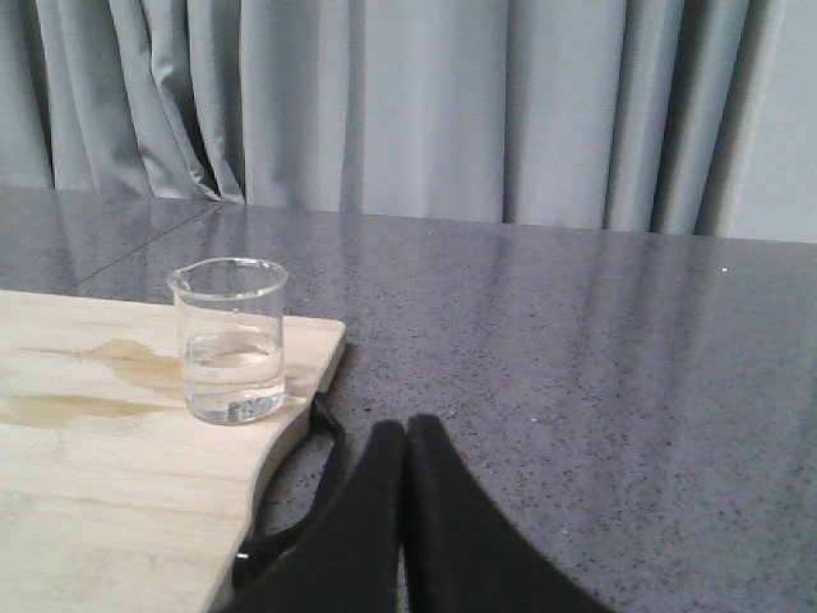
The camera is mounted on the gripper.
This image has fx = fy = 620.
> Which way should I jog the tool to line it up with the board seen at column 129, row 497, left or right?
Hmm, left.
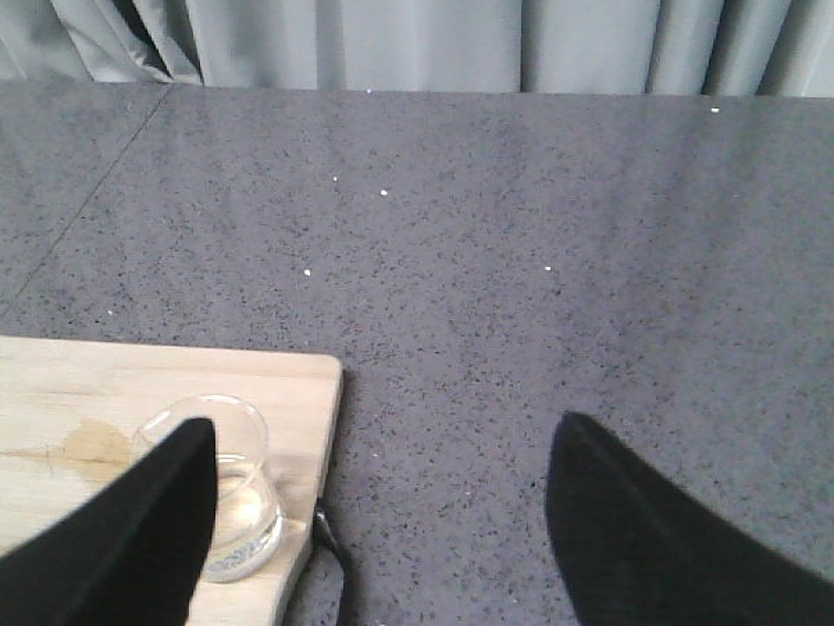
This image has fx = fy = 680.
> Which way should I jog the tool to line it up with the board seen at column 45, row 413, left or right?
Hmm, left.
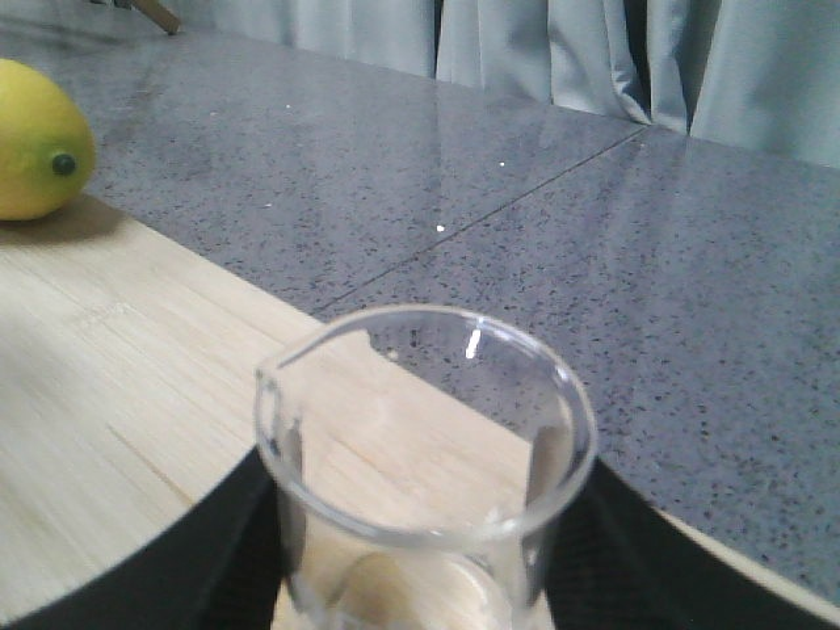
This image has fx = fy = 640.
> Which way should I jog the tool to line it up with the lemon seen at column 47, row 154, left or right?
Hmm, left.
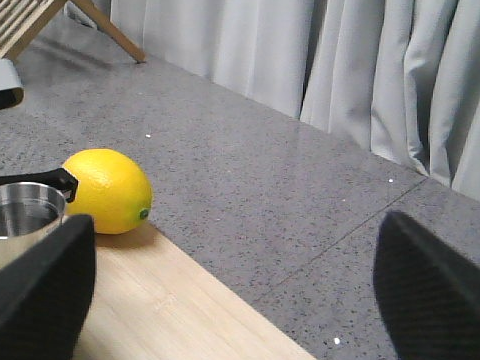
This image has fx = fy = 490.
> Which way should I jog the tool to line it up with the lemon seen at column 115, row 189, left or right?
Hmm, left.
